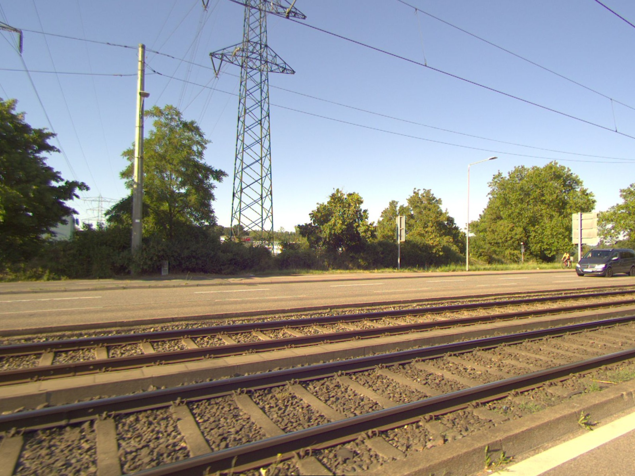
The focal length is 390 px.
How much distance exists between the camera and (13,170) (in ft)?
51.3

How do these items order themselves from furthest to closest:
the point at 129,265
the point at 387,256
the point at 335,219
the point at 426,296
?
the point at 387,256
the point at 335,219
the point at 129,265
the point at 426,296

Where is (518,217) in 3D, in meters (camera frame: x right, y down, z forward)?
(31.48, -3.08, 61.39)

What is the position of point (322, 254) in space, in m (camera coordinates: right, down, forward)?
(0.33, 1.09, 27.31)

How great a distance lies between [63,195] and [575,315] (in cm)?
2028

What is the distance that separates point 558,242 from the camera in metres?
59.1

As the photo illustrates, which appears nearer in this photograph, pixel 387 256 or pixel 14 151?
pixel 14 151

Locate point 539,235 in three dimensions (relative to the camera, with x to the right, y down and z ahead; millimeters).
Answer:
(34775, -457, 61220)

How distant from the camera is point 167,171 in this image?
68.2 ft

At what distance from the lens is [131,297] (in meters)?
11.8

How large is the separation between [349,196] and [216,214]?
29.9 ft

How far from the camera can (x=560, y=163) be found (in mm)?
59985

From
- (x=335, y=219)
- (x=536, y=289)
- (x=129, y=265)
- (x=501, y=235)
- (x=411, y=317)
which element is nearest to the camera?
(x=411, y=317)

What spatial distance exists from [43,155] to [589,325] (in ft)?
69.2

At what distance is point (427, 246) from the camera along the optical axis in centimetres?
3392

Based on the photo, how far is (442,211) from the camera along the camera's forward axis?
1644 inches

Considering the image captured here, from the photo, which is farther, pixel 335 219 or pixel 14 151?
pixel 335 219

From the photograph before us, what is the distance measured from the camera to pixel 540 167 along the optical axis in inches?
2369

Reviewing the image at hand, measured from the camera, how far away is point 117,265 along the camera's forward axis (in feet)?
66.0

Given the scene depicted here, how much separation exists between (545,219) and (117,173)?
59077 mm

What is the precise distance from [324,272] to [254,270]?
4.06 metres

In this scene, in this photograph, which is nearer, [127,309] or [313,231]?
[127,309]

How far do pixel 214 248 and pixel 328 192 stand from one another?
9.08 metres
